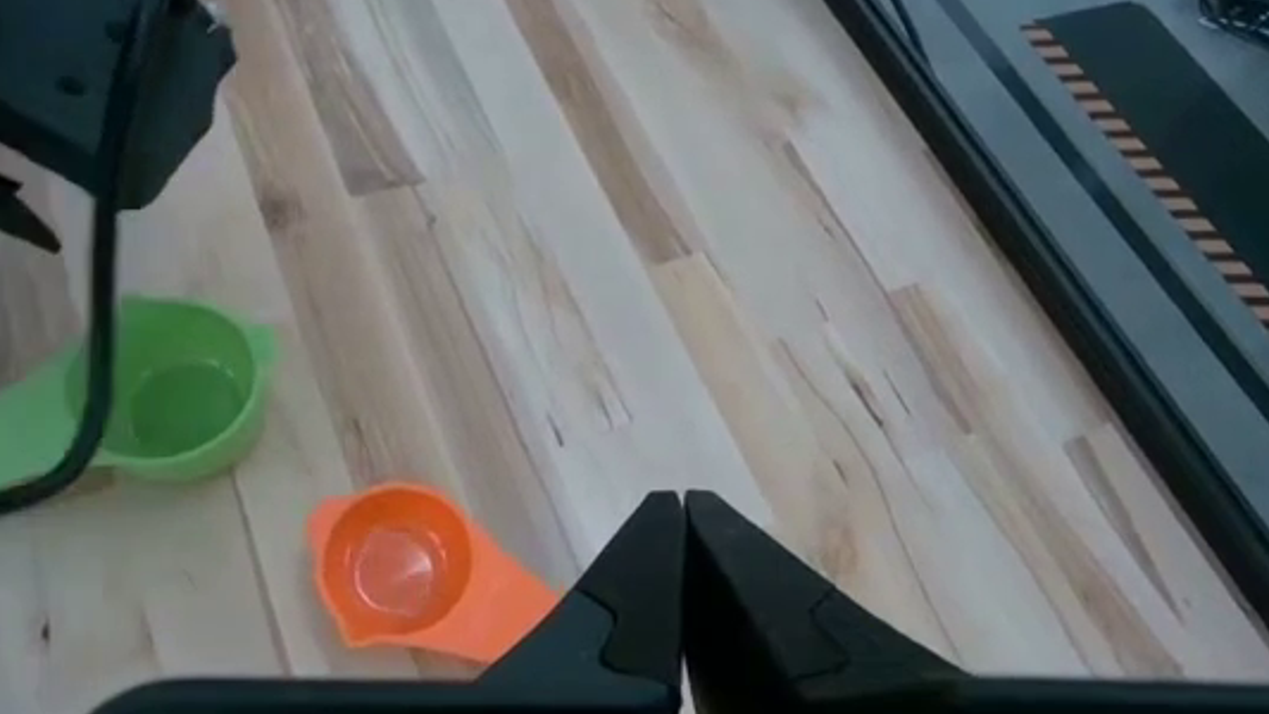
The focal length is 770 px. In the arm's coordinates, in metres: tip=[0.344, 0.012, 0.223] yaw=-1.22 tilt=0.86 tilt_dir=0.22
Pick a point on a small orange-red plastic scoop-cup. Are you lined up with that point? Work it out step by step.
Small orange-red plastic scoop-cup: at (424, 589)
Going straight down, the gripper lands at: (547, 707)
Offset right in the image ≈ -0.053 m
Offset up in the image ≈ 0.043 m
Image right, in the arm's axes = (cos(yaw), sin(yaw)) = (cos(-1.22), sin(-1.22)) = (0.344, -0.939)
Image up, in the arm's axes = (-sin(yaw), cos(yaw)) = (0.939, 0.344)
Move = offset right × image right + offset up × image up = -0.053 × (0.344, -0.939) + 0.043 × (0.939, 0.344) = (0.022, 0.065) m
Target = tip + move = (0.344, 0.012) + (0.022, 0.065) = (0.366, 0.077) m
Distance to move = √(0.022² + 0.065²) = 0.069 m
Lined up (within 0.02 m)? 0.069 ≥ 0.02, so no
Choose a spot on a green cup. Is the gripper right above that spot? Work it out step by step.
Green cup: at (194, 355)
Going straight down, the gripper lands at: (547, 707)
Offset right in the image ≈ -0.165 m
Offset up in the image ≈ 0.140 m
Image right, in the arm's axes = (cos(yaw), sin(yaw)) = (cos(-1.22), sin(-1.22)) = (0.344, -0.939)
Image up, in the arm's axes = (-sin(yaw), cos(yaw)) = (0.939, 0.344)
Move = offset right × image right + offset up × image up = -0.165 × (0.344, -0.939) + 0.140 × (0.939, 0.344) = (0.075, 0.203) m
Target = tip + move = (0.344, 0.012) + (0.075, 0.203) = (0.419, 0.215) m
Distance to move = √(0.075² + 0.203²) = 0.216 m
Lined up (within 0.02 m)? 0.216 ≥ 0.02, so no
